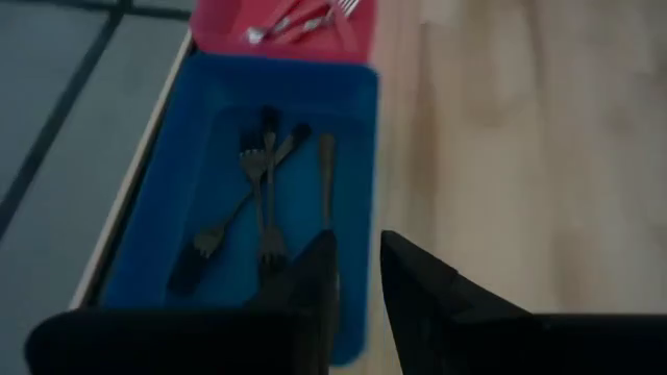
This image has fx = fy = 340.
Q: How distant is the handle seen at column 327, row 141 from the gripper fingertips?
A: about 0.245 m
